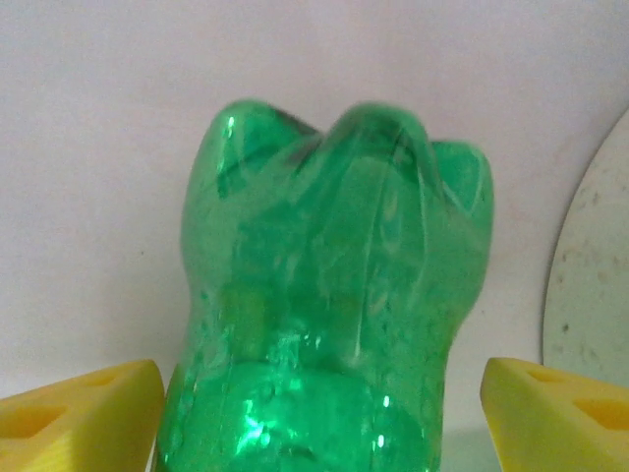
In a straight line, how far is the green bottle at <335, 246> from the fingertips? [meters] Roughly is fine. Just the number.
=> 0.04
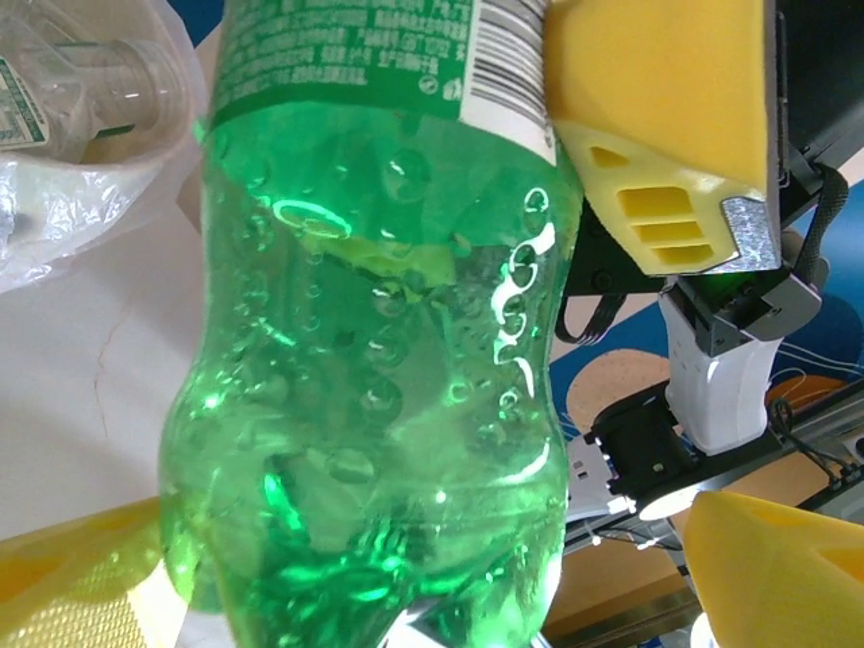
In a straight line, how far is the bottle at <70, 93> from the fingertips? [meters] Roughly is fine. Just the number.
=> 0.24
